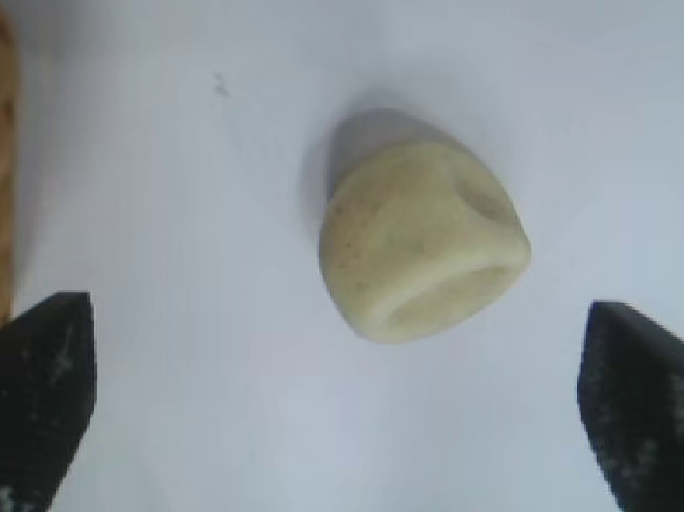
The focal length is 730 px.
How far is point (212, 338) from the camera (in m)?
0.245
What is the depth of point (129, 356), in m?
0.248
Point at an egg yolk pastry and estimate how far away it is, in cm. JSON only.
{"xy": [424, 241], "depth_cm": 19.9}
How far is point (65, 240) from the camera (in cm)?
24.0
